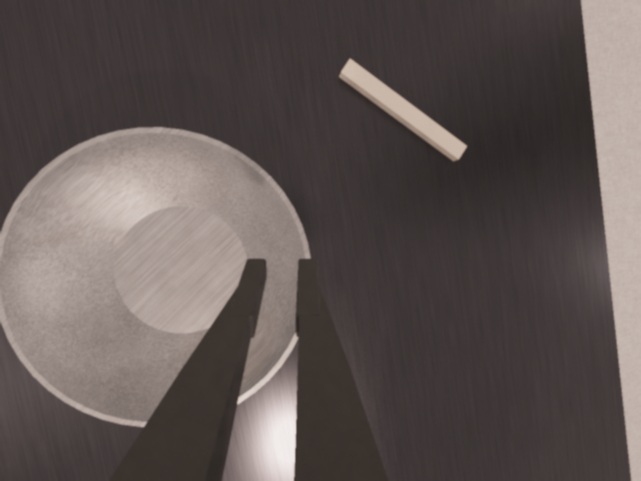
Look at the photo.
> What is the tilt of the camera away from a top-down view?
8 deg
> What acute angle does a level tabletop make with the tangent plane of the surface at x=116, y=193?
41 deg
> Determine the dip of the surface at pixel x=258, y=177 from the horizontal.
63 deg
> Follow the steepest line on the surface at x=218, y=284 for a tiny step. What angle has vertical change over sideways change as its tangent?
0 deg
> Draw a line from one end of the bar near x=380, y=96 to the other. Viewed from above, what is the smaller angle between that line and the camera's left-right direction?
33 deg
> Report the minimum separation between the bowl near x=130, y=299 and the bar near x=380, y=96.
9.1 centimeters
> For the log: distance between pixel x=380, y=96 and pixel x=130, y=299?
20.2 centimeters
